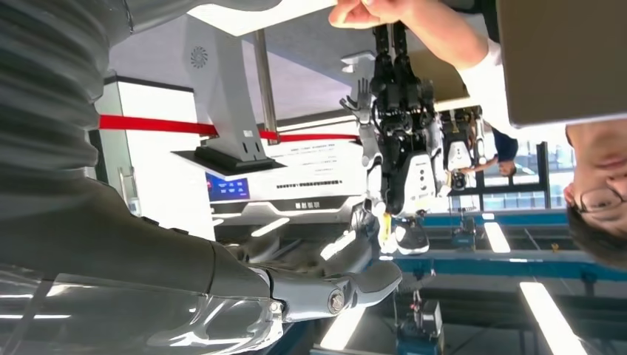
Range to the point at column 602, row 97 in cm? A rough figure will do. 16 cm, roughly.
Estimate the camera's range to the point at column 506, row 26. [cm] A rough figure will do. Its depth is about 19 cm.
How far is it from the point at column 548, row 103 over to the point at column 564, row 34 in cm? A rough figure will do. Somewhere around 4 cm.
